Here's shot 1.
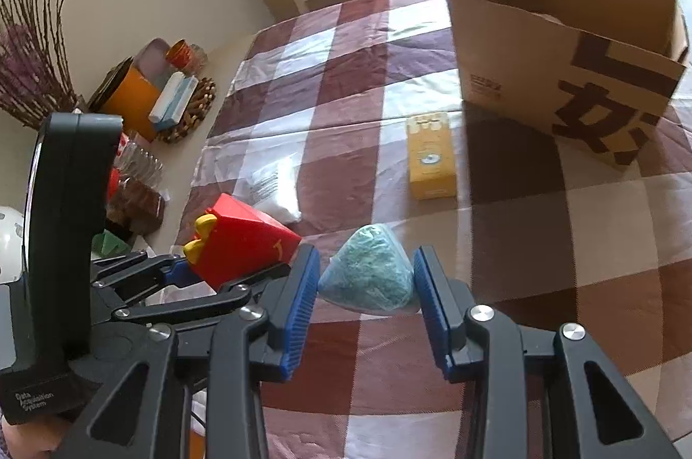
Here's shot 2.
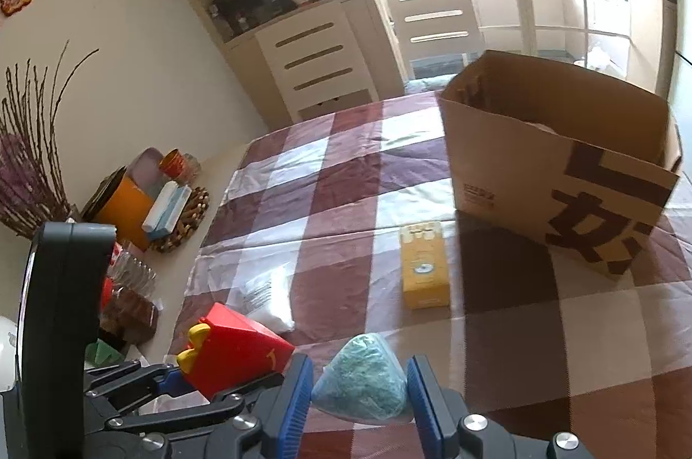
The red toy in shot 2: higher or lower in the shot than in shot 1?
lower
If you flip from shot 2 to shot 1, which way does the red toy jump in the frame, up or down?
up
